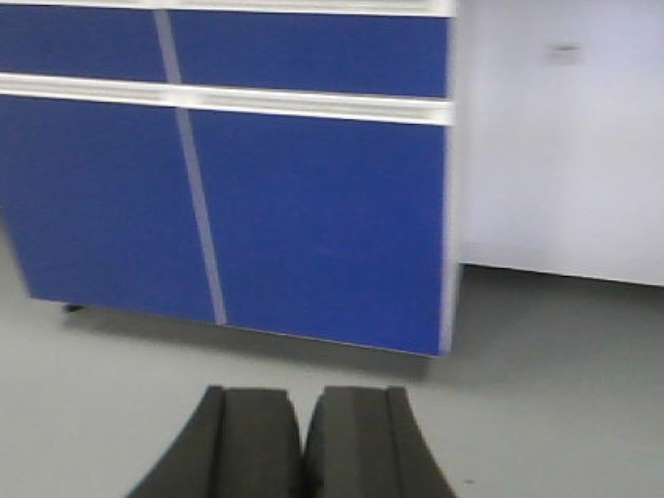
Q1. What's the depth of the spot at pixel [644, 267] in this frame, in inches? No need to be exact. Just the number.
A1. 55

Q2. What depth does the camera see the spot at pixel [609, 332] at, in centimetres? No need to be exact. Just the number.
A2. 144

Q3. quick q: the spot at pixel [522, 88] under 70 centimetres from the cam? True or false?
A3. False

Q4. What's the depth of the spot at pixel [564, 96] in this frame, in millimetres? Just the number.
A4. 1248

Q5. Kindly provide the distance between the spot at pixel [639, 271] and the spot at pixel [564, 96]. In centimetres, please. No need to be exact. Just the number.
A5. 38

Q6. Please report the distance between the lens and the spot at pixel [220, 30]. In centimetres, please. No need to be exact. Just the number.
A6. 99

